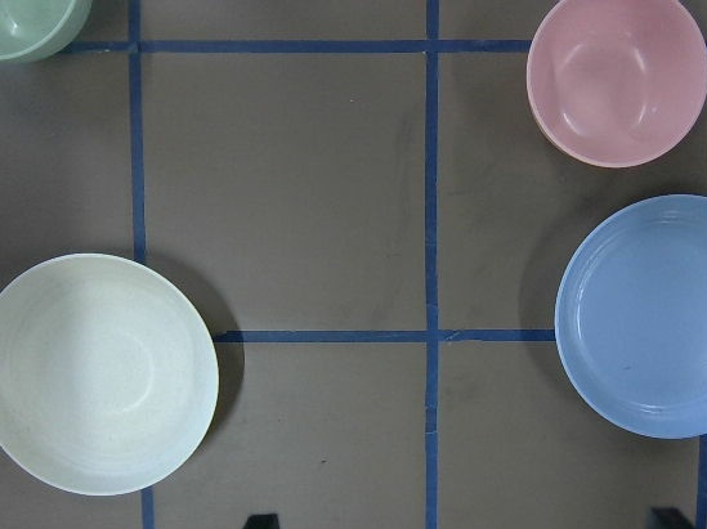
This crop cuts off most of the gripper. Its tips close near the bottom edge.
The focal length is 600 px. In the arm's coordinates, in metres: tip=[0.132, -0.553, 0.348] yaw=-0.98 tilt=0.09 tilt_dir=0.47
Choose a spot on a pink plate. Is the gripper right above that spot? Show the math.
Pink plate: pixel (616, 67)
Going straight down, the gripper lands at: (426, 368)
Offset right in the image ≈ 0.159 m
Offset up in the image ≈ 0.245 m
Image right, in the arm's axes = (cos(yaw), sin(yaw)) = (cos(-0.98), sin(-0.98)) = (0.557, -0.830)
Image up, in the arm's axes = (-sin(yaw), cos(yaw)) = (0.830, 0.557)
Move = offset right × image right + offset up × image up = 0.159 × (0.557, -0.830) + 0.245 × (0.830, 0.557) = (0.292, 0.004) m
Target = tip + move = (0.132, -0.553) + (0.292, 0.004) = (0.424, -0.549) m
Distance to move = √(0.292² + 0.004²) = 0.292 m
Lined up (within 0.02 m)? 0.292 ≥ 0.02, so no
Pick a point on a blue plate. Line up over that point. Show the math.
Blue plate: pixel (676, 305)
Going straight down, the gripper lands at: (426, 368)
Offset right in the image ≈ 0.214 m
Offset up in the image ≈ 0.049 m
Image right, in the arm's axes = (cos(yaw), sin(yaw)) = (cos(-0.98), sin(-0.98)) = (0.557, -0.830)
Image up, in the arm's axes = (-sin(yaw), cos(yaw)) = (0.830, 0.557)
Move = offset right × image right + offset up × image up = 0.214 × (0.557, -0.830) + 0.049 × (0.830, 0.557) = (0.160, -0.150) m
Target = tip + move = (0.132, -0.553) + (0.160, -0.150) = (0.292, -0.703) m
Distance to move = √(0.160² + (-0.150)²) = 0.219 m
Lined up before the move (within 0.02 m)? 0.219 ≥ 0.02, so no
